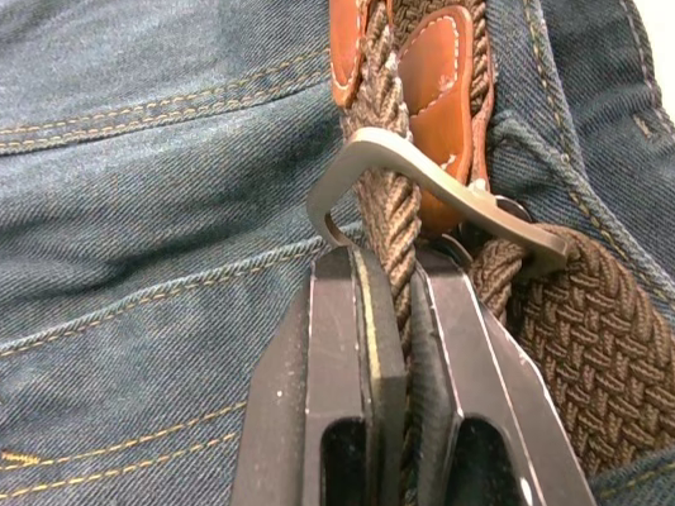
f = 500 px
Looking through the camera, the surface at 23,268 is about thirteen centimetres away.
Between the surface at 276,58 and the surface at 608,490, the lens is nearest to the surface at 608,490.
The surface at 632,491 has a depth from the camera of seven centimetres.
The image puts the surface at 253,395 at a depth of six centimetres.
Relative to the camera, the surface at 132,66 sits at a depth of sixteen centimetres.
